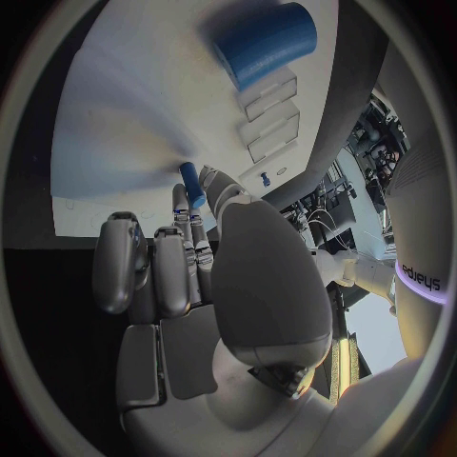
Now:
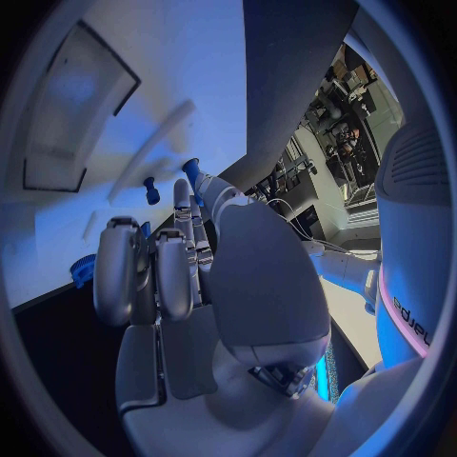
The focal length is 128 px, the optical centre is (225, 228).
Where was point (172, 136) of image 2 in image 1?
[284, 154]
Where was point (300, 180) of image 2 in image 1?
[339, 201]
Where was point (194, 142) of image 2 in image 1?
[288, 159]
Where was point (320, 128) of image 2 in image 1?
[360, 149]
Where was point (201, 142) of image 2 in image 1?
[290, 160]
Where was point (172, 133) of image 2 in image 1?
[284, 153]
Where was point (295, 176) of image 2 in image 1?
[335, 197]
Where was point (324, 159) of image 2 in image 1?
[363, 183]
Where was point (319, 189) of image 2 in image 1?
[357, 213]
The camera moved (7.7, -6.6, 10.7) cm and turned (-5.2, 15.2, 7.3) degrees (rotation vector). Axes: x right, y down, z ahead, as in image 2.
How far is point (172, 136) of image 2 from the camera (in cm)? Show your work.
In image 1: (284, 154)
Lens distortion: too large to triangulate
Depth by eye ≈ 9.1 cm
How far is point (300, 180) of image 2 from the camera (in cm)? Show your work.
In image 1: (339, 201)
Lens distortion: too large to triangulate
Depth by eye ≈ 130.2 cm
